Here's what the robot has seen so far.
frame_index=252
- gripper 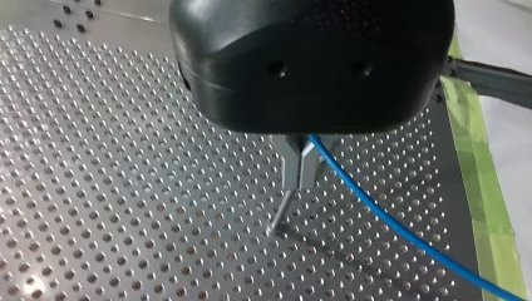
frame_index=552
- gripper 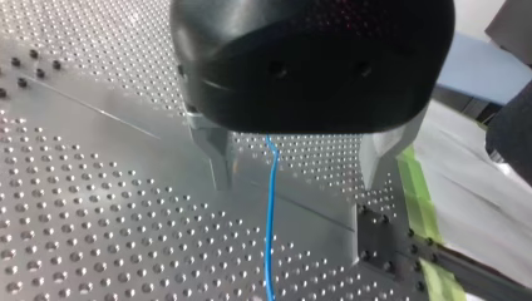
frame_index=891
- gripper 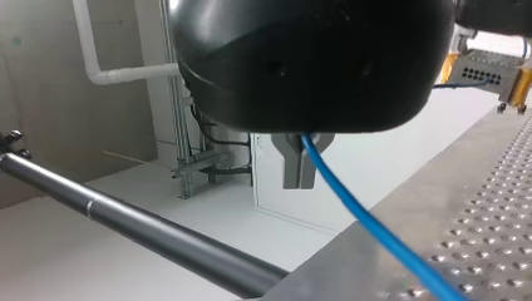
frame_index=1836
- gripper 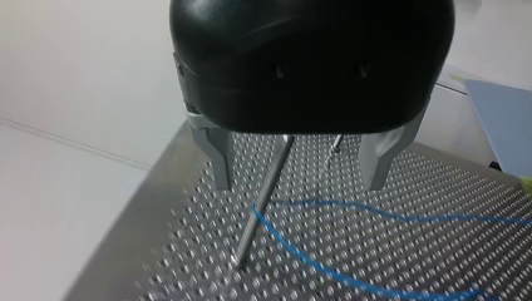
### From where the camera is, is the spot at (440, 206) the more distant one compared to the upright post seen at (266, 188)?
Yes.

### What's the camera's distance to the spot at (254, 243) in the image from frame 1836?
0.426 meters.

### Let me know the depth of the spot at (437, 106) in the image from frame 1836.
1.236 meters.

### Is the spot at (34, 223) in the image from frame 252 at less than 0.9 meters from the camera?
Yes.

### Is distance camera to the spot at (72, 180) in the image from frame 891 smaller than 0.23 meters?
No.

